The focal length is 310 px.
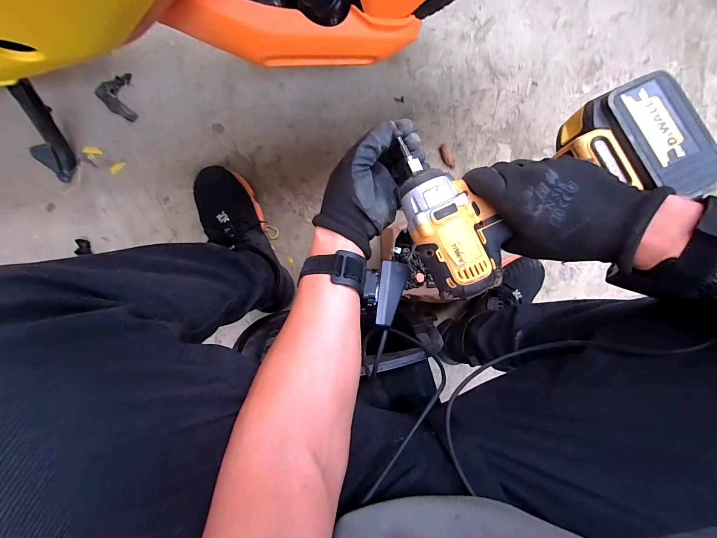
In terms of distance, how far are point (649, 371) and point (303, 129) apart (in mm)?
600

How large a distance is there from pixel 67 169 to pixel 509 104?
2.756 feet

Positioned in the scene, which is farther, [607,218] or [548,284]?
[548,284]

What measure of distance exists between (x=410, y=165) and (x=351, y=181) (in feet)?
0.201

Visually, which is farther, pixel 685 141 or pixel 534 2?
pixel 534 2

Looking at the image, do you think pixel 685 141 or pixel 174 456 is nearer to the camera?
pixel 174 456

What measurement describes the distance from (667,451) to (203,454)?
343 millimetres

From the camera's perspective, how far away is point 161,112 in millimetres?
569

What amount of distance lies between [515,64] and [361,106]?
13.29 inches

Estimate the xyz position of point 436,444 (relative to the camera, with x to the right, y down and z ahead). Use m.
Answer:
(0.082, 0.184, 0.329)

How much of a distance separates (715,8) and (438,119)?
69.3 centimetres

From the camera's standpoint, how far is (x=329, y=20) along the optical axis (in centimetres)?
37.7

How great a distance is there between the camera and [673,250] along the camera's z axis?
0.705 ft

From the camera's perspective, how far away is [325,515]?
198 millimetres

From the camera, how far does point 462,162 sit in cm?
64.3

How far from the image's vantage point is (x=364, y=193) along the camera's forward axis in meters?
0.313

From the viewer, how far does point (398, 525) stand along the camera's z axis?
22.9cm

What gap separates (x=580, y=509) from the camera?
27.2 cm

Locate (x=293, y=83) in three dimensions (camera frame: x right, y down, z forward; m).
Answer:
(-0.124, -0.353, 0.598)

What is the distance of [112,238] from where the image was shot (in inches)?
22.55

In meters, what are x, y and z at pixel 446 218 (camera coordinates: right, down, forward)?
(0.079, -0.045, 0.282)

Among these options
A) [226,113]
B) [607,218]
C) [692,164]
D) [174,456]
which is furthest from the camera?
[226,113]

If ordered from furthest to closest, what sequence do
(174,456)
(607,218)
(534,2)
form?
(534,2), (607,218), (174,456)
